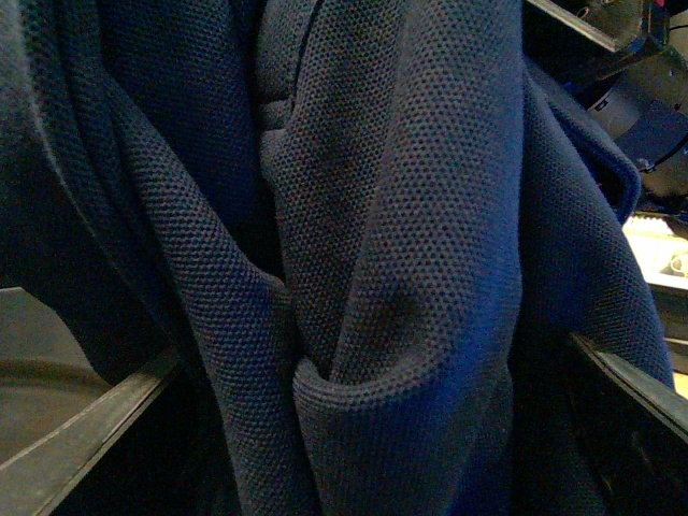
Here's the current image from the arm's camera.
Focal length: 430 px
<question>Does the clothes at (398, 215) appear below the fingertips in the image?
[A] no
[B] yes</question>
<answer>A</answer>
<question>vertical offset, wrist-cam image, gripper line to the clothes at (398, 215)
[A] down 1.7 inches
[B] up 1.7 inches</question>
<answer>B</answer>
